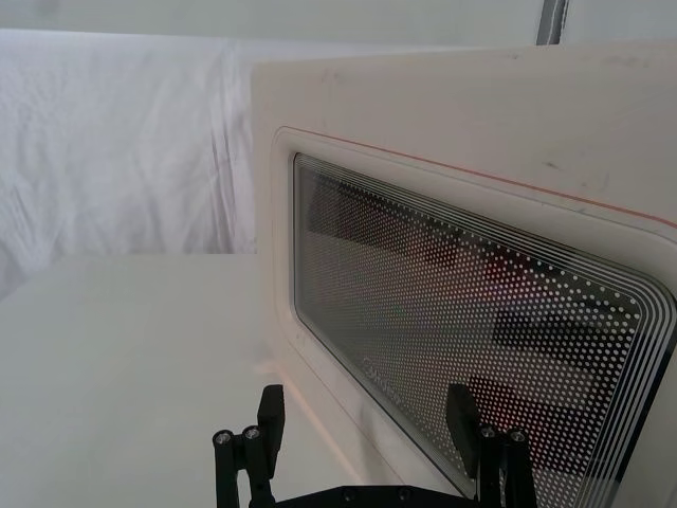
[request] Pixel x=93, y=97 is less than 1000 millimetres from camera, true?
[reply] yes
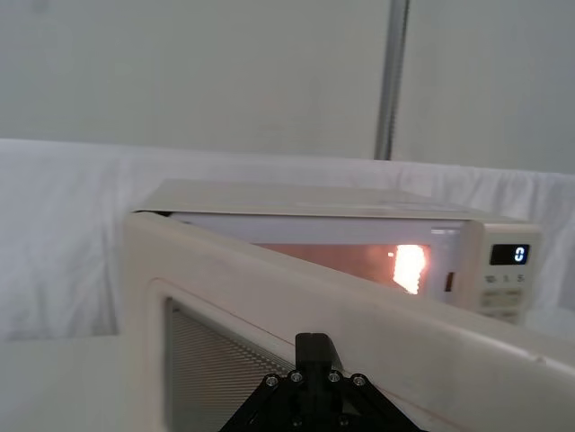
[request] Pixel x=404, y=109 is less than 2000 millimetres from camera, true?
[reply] yes
